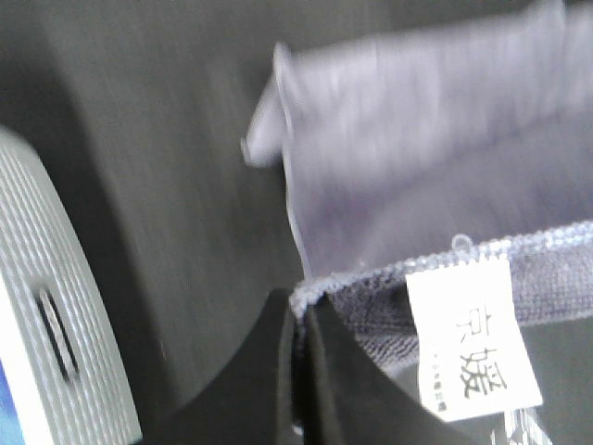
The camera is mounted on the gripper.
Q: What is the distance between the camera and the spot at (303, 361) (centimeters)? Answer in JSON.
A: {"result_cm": 9.6}
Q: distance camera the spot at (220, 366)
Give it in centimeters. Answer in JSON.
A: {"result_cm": 35.8}
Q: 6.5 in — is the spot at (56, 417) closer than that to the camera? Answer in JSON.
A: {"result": false}
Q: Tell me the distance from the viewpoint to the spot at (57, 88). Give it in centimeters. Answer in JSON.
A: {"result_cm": 35.9}
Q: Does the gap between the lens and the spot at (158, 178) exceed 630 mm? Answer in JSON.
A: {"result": false}
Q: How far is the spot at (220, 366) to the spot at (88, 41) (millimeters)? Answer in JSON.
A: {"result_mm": 274}
